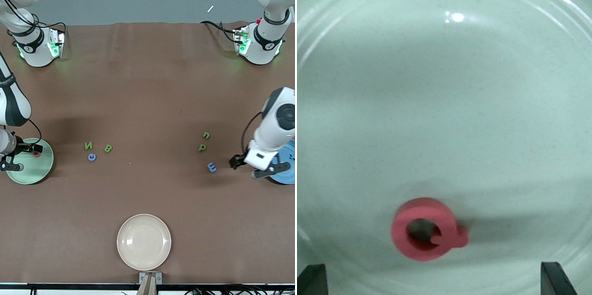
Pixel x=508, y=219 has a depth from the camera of 18.1 cm.
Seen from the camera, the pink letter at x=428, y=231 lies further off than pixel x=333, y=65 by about 2.4 cm.
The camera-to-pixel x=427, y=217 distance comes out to 17.7 cm.
